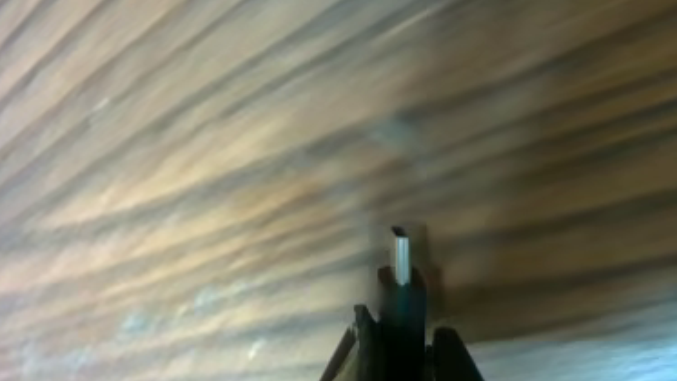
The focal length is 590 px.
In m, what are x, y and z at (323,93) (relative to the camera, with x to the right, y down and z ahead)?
(-0.002, -0.016, 0.096)

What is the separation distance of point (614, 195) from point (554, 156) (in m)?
0.010

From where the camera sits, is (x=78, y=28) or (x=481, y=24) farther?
(x=78, y=28)

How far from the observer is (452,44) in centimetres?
8.3

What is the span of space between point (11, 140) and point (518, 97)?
0.109 metres

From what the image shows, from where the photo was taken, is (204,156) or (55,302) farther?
(55,302)

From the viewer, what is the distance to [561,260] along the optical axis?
8.8 centimetres

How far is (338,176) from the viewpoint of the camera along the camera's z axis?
3.96 inches

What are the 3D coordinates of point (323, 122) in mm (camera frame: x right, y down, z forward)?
(-2, -11, 98)

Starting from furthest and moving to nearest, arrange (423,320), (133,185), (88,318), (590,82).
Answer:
(88,318) > (133,185) > (423,320) > (590,82)

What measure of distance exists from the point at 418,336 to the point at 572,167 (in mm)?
37

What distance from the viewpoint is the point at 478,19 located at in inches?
3.13

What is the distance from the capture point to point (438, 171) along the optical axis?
9.1 cm

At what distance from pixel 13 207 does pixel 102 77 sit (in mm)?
47

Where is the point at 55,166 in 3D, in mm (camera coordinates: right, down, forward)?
(-58, -6, 132)

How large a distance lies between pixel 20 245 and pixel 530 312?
0.385 ft

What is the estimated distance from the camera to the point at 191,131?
111 millimetres

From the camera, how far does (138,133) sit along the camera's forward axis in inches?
4.63

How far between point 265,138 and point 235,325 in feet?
0.141

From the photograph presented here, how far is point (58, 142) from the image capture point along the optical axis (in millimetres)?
129

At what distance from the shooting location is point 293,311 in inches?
4.61

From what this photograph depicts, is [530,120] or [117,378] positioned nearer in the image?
[530,120]

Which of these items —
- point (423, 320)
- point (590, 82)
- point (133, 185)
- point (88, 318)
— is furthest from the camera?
point (88, 318)
